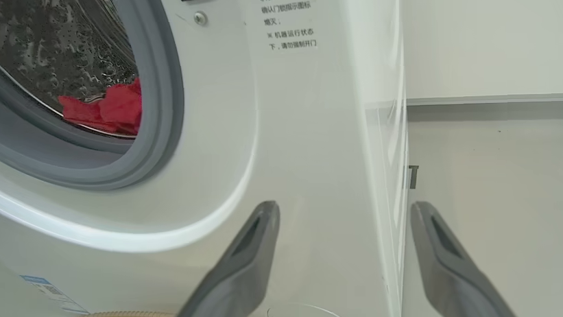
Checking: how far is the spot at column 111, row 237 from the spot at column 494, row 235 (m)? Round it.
0.57 m
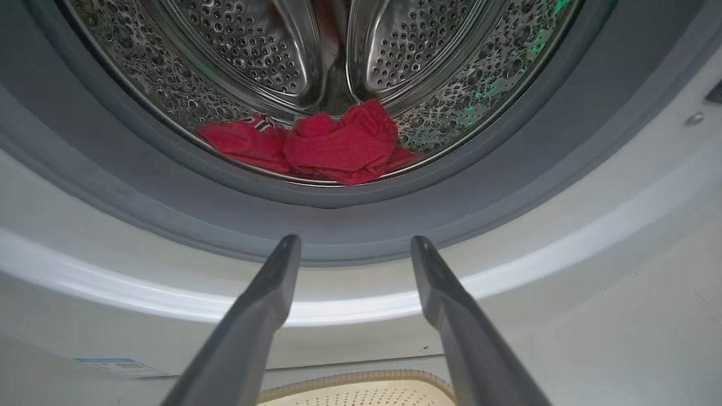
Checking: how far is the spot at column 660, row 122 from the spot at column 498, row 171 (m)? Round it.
0.08 m
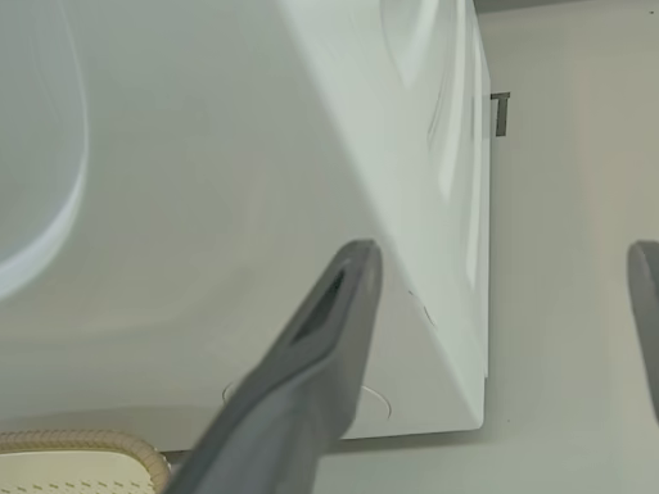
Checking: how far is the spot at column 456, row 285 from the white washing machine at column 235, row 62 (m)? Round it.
0.23 m
